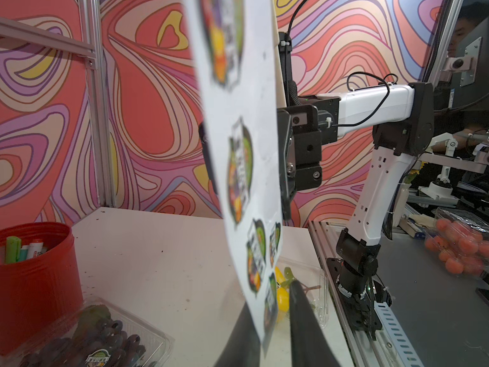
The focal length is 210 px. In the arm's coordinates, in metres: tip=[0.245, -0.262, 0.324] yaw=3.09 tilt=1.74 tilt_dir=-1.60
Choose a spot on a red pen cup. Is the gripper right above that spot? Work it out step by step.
Red pen cup: pixel (30, 292)
Where the gripper would land: below the picture
Error right in the picture ≈ -0.328 m
Error up in the picture ≈ 0.171 m
Picture right, in the arm's axes = (cos(yaw), sin(yaw)) = (cos(3.09), sin(3.09)) = (-0.999, 0.052)
Picture up, in the arm's axes = (-sin(yaw), cos(yaw)) = (-0.052, -0.999)
Move = error right × picture right + error up × picture up = -0.328 × (-0.999, 0.052) + 0.171 × (-0.052, -0.999) = (0.319, -0.188) m
Target = tip + move = (0.245, -0.262) + (0.319, -0.188) = (0.564, -0.450) m
Distance to move = √(0.319² + (-0.188)²) = 0.370 m
Lined up (within 0.02 m)? 0.370 ≥ 0.02, so no
